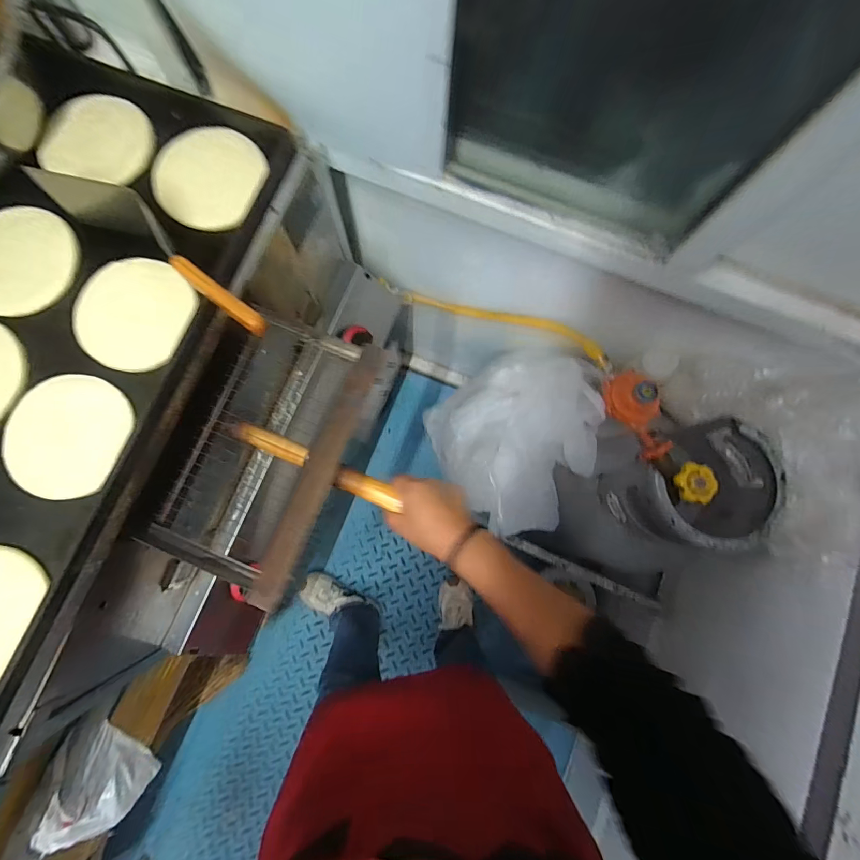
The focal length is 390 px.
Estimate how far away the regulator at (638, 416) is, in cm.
62.2
